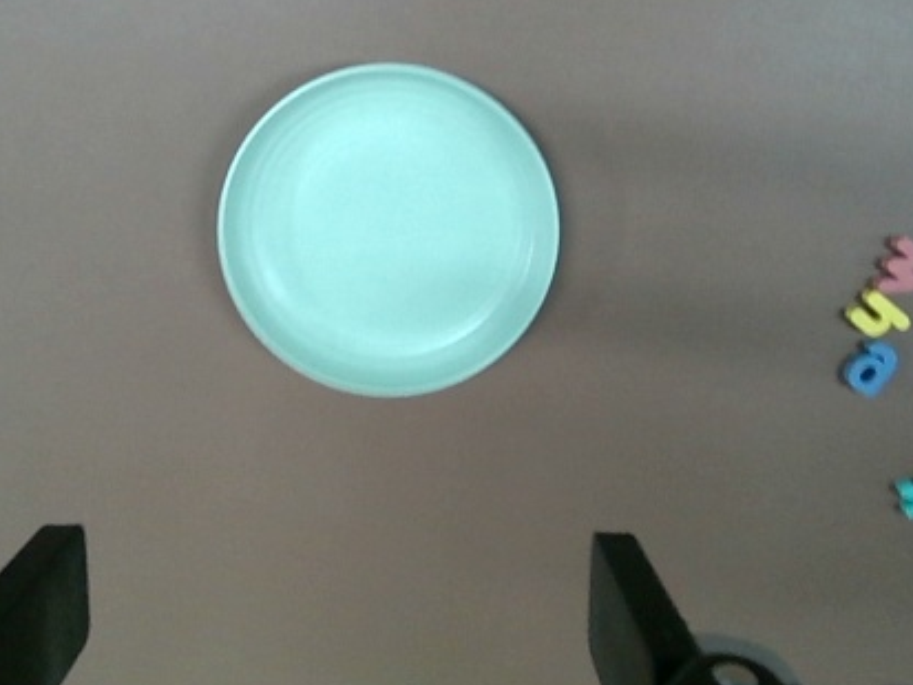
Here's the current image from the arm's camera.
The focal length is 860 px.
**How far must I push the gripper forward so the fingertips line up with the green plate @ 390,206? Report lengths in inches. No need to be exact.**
About 14 inches along the axis.

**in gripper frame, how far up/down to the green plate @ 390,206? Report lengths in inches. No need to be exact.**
It's 2 inches up.

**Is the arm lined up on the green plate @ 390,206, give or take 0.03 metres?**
no

